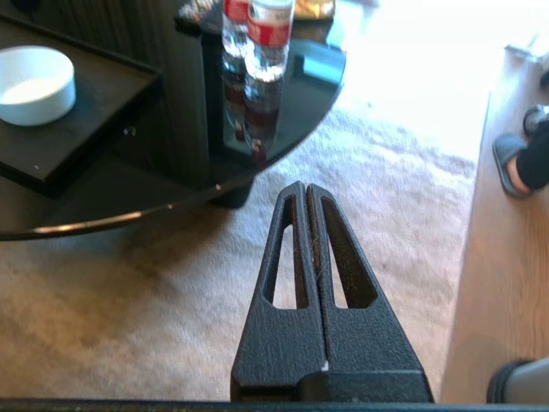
How far is the point at 450,70 from me, looking through this camera?
1462 mm
Distance from the point at 450,70 to the point at 238,161?
1334 mm
In terms of distance to the camera, which is greater: the point at 238,161 or the point at 282,88?
The point at 282,88
